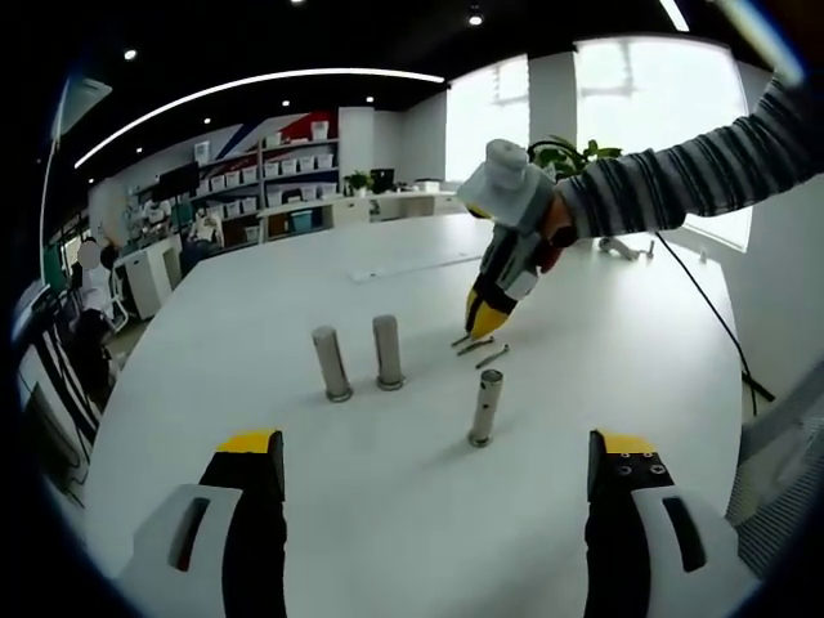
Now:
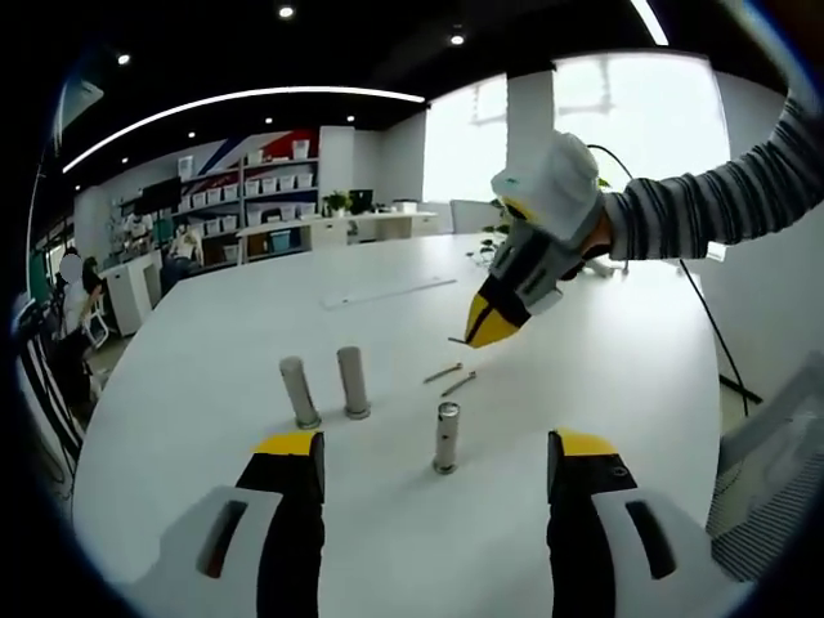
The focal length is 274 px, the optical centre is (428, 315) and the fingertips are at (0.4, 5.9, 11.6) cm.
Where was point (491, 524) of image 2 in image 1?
[528, 500]
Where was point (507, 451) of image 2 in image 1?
[544, 424]
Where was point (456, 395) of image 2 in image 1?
[493, 366]
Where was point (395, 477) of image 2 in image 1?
[430, 449]
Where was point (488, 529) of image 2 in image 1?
[525, 505]
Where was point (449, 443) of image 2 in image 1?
[488, 413]
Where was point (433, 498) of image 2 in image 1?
[467, 472]
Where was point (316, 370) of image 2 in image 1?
[349, 339]
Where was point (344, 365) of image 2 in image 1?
[379, 333]
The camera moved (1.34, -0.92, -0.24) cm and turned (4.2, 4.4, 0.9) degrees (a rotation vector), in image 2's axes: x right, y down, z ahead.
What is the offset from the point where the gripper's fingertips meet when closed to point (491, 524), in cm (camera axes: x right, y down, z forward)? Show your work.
Same point in image 1: (528, 500)
Lens distortion: too large to triangulate
Depth by eye ~ 13.5 cm
Right of the camera ~ 4.0 cm
Down from the camera ~ 13.5 cm
From the fingertips = (right, down, depth) - fingertips = (4.0, 13.5, 13.5) - (0.4, 5.9, 11.6) = (3.6, 7.6, 1.9) cm
Would the fingertips close on that exact spot? no
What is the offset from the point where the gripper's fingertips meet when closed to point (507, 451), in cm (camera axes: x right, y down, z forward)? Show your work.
Same point in image 1: (544, 424)
Lens distortion: too large to triangulate
Depth by eye ~ 19.4 cm
Right of the camera ~ 6.3 cm
Down from the camera ~ 10.9 cm
From the fingertips = (right, down, depth) - fingertips = (6.3, 10.9, 19.4) - (0.4, 5.9, 11.6) = (5.9, 5.0, 7.8) cm
Would the fingertips close on that exact spot? no
